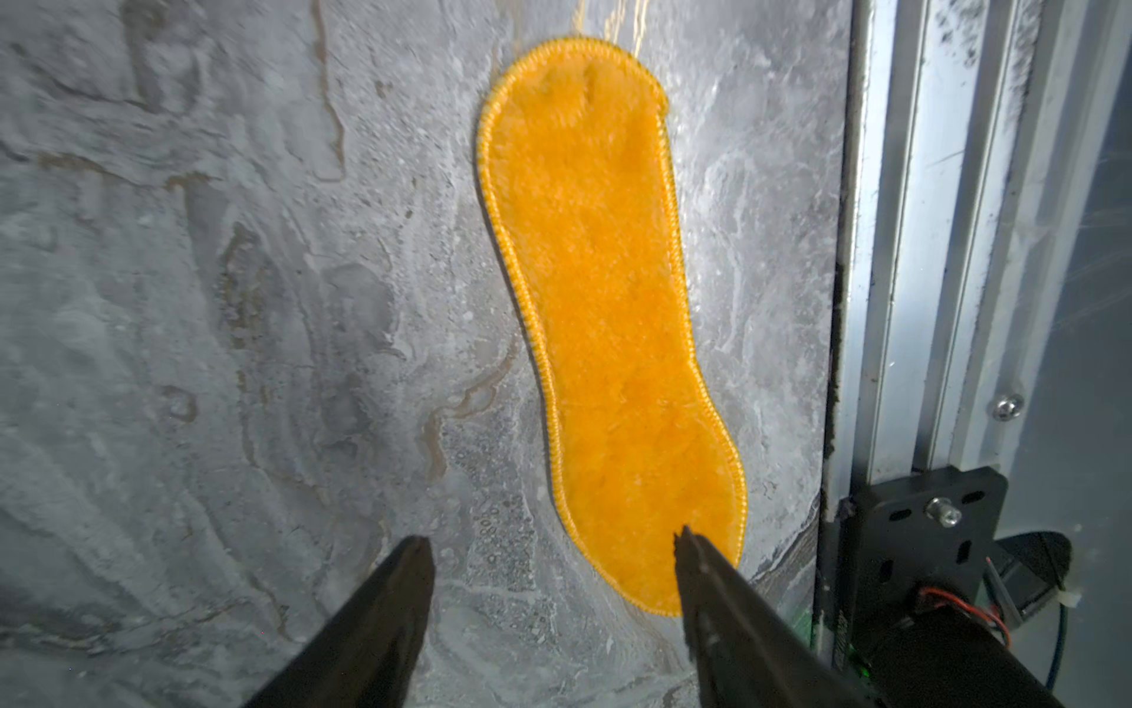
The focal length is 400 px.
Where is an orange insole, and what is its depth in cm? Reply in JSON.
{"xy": [575, 166], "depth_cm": 12.3}
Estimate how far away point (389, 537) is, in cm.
17.3
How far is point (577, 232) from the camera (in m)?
0.129
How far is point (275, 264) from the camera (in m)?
0.128
